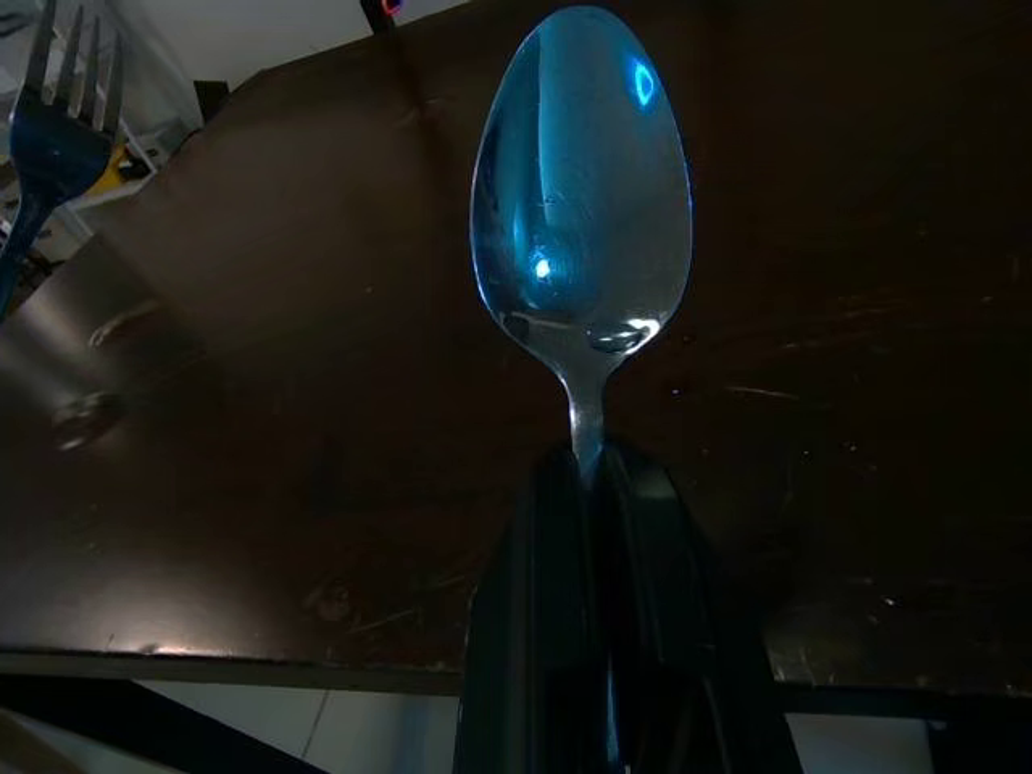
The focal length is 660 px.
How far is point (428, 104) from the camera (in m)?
0.534
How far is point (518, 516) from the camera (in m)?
0.087
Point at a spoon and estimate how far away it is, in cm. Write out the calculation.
Position in the image: (582, 197)
Edges: (473, 247), (690, 247)
Span in pixels = 690 − 473 = 217 px
Real span ≈ 4.2 cm
Depth = focal length × real span / span in pixels = 660 × 4.2 / 217 = 12.8 cm
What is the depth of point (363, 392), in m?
0.269
